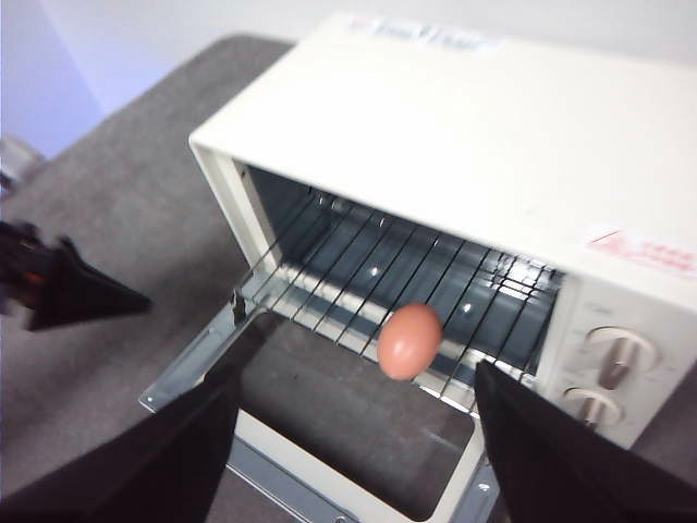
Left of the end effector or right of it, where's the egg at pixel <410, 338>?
right
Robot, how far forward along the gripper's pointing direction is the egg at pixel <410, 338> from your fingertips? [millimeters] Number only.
204
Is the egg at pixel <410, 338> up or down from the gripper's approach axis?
down
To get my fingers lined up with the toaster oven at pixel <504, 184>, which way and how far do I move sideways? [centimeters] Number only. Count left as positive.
-9.0
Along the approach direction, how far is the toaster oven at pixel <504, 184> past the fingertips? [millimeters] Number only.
193
